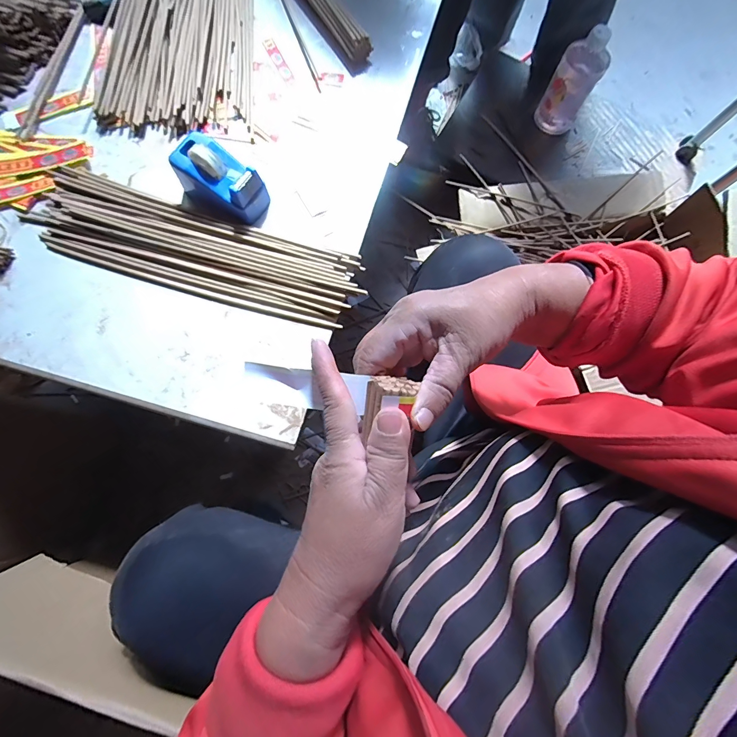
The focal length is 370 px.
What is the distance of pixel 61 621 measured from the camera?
0.406 metres

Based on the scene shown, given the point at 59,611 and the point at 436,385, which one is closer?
the point at 436,385

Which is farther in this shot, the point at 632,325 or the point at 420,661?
the point at 632,325

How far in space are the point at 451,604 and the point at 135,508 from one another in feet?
2.489

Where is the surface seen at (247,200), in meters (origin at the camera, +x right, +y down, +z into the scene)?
(-0.137, -0.190, 0.422)

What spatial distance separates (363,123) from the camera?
494mm

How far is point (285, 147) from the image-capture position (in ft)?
1.587

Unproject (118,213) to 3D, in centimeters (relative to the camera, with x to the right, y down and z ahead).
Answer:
(-29.4, -18.2, 43.8)

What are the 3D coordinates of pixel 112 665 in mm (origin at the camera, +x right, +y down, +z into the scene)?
(-258, 299, 375)

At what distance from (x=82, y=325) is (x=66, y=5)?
46.2 cm

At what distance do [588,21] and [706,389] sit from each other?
1033mm

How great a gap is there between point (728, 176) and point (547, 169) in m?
0.331

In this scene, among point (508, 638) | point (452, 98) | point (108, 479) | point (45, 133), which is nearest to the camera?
point (508, 638)

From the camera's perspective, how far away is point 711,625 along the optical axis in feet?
0.428

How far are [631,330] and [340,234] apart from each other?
1.053 feet

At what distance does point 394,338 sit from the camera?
0.219 m

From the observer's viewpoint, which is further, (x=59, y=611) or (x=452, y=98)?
(x=452, y=98)

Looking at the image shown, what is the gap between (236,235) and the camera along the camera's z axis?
43.4 centimetres

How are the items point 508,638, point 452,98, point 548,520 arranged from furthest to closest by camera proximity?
1. point 452,98
2. point 548,520
3. point 508,638

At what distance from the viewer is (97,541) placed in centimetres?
72.0

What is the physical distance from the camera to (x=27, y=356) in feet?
1.314

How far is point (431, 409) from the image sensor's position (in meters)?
0.211

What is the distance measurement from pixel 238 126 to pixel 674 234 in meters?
0.775
